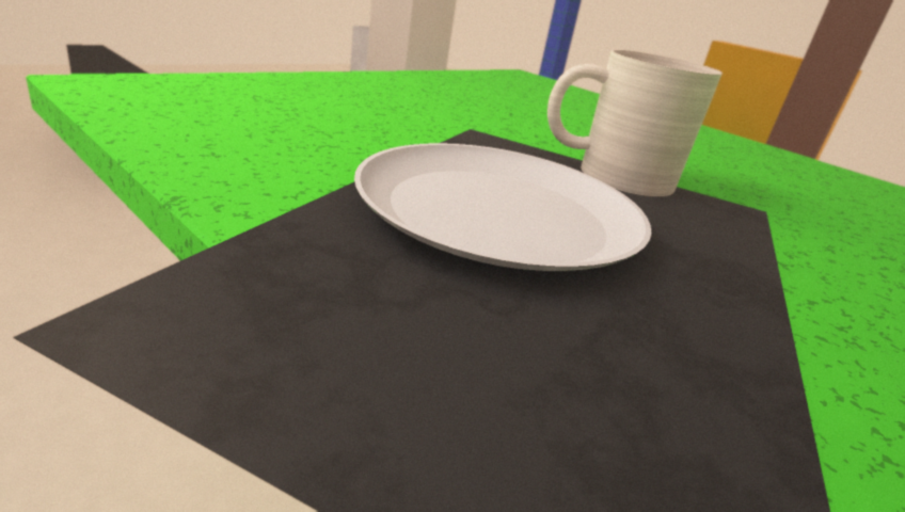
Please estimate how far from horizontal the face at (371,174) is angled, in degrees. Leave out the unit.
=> 37
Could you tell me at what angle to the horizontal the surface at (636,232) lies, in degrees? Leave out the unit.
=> 40
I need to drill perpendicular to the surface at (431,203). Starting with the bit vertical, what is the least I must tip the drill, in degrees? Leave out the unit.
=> 0
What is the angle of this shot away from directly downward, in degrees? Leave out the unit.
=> 62
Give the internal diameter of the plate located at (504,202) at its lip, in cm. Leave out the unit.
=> 17
